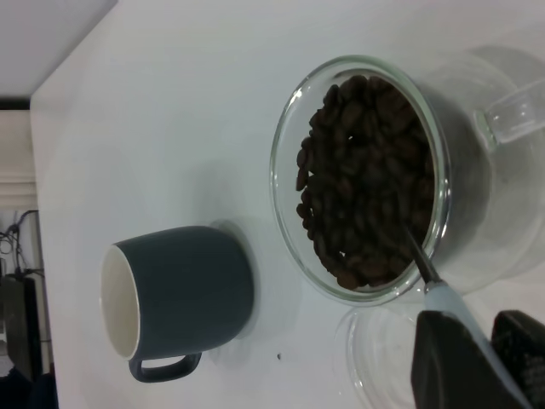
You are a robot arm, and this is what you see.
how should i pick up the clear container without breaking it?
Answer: gently, by its handle, keeping it upright
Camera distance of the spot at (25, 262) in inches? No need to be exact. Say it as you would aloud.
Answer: fifty-four inches
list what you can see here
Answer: glass cup, coffee beans, dark mug, utensil, gripper fingers, white table
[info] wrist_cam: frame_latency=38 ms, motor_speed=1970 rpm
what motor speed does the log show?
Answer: 1970 rpm
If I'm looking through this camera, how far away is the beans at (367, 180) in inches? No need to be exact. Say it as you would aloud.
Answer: seven inches
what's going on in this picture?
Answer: a gripper is holding a utensil with its tip in a clear glass cup of coffee beans, with a dark mug lying on its side nearby on a white table.
